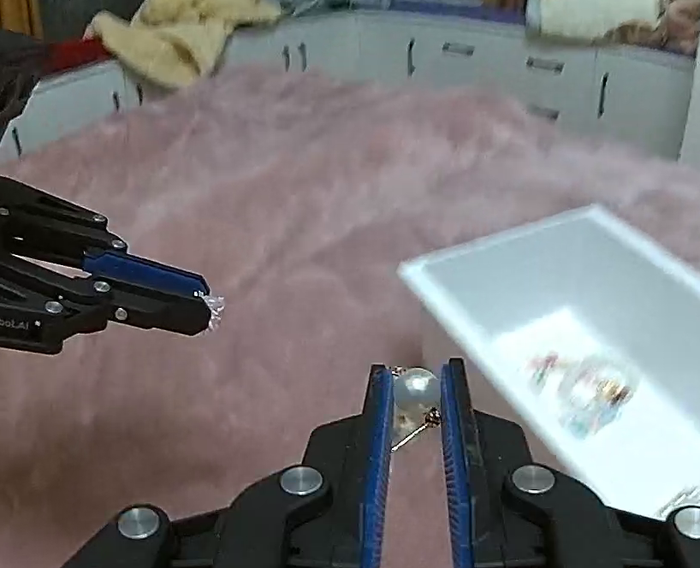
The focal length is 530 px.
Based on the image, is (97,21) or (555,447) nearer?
(555,447)

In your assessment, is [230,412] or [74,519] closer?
[74,519]

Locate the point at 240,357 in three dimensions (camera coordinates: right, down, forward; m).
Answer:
(-0.086, 0.057, 0.399)

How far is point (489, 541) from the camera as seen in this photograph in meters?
0.071

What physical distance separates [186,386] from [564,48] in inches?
62.46

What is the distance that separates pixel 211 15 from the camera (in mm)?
1600

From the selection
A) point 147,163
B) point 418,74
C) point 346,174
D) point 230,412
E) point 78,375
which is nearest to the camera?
point 230,412

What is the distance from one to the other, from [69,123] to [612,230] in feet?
5.034

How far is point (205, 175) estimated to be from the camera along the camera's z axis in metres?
0.722

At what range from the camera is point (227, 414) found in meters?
0.358

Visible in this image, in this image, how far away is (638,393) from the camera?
0.356 m

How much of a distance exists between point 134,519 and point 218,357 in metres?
0.334

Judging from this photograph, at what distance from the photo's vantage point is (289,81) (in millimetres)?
1046

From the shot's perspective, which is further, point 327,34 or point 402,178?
point 327,34

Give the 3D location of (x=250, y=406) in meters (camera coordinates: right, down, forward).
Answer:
(-0.072, 0.087, 0.364)

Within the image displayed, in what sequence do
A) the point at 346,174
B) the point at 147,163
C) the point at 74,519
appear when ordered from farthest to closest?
the point at 147,163
the point at 346,174
the point at 74,519

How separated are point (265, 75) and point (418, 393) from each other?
1124 mm

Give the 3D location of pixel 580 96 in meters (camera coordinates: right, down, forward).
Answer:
(0.739, -0.607, 1.508)

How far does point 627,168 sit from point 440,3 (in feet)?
5.986

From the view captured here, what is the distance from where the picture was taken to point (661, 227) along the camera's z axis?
1.724 feet

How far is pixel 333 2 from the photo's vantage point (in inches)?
78.21

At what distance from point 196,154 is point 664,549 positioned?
0.829m

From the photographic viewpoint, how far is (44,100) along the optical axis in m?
1.296
